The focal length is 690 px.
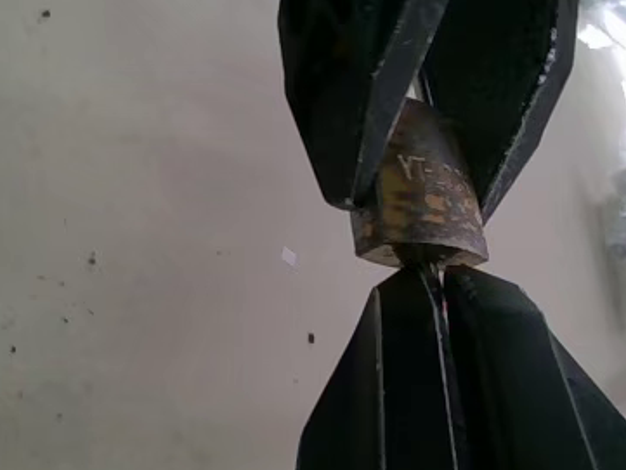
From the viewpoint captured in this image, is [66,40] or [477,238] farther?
[66,40]

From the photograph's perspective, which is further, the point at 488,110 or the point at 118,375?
the point at 118,375

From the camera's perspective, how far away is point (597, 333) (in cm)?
34.7

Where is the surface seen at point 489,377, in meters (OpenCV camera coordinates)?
(0.018, 0.014, 0.067)

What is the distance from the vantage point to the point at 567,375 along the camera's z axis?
69 millimetres

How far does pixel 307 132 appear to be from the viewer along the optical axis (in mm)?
94

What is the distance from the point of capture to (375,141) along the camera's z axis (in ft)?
0.288

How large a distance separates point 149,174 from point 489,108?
0.101 m

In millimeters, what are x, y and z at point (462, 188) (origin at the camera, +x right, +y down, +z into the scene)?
(22, -7, 100)

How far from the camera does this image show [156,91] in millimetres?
191

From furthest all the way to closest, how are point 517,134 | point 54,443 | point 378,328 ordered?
point 54,443
point 517,134
point 378,328

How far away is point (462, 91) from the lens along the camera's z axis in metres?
0.109

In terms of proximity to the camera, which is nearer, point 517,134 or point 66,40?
point 517,134

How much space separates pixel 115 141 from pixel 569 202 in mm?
288

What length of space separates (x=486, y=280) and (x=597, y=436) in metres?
0.025

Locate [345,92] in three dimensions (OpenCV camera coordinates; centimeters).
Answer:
(0.4, -1.8, 8.7)

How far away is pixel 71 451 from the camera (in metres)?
0.138

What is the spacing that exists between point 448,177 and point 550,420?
0.044 meters

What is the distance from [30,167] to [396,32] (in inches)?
4.10

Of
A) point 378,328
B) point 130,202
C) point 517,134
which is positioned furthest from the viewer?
point 130,202

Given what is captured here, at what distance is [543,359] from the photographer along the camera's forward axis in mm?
69

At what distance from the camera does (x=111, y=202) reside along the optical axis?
16.7 cm
